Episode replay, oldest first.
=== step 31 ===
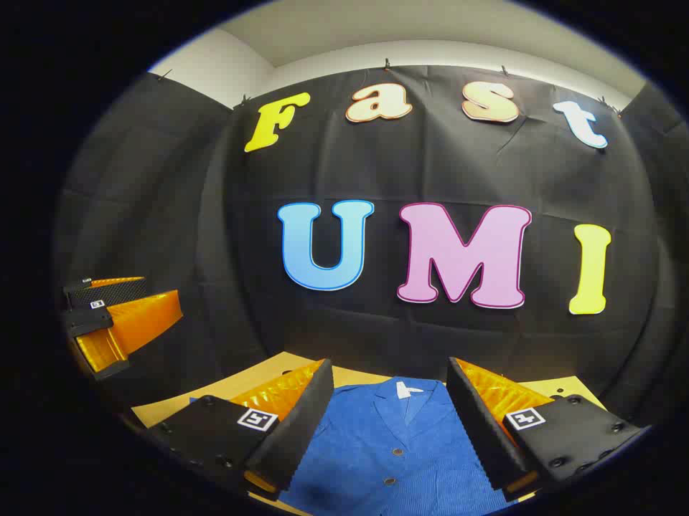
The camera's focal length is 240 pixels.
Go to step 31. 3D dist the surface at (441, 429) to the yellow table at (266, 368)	23.6 inches
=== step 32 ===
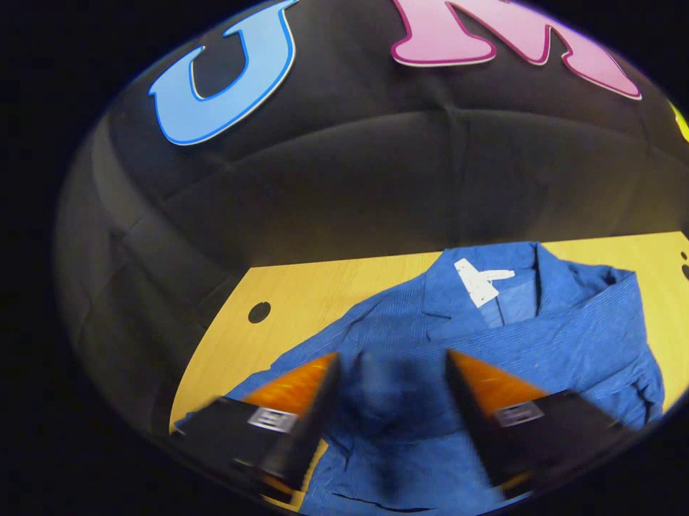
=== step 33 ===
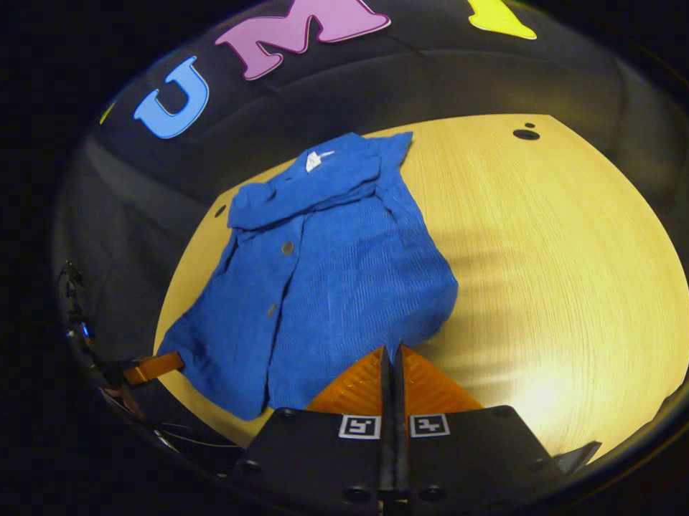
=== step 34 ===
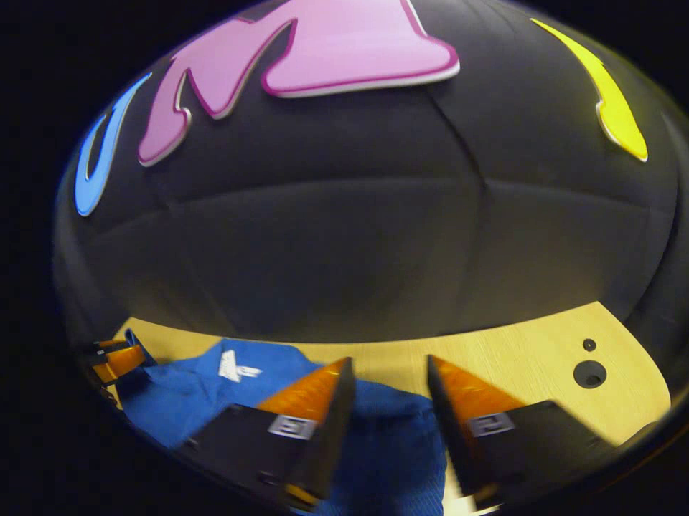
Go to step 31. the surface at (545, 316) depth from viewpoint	17.2 inches
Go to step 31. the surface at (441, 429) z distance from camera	13.3 inches
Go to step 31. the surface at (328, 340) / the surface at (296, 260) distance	12.7 inches
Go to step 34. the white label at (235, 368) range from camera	10.1 inches
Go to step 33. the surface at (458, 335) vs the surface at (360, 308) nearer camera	the surface at (458, 335)
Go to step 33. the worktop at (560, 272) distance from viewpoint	5.7 inches
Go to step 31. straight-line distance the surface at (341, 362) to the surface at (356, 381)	4.2 inches
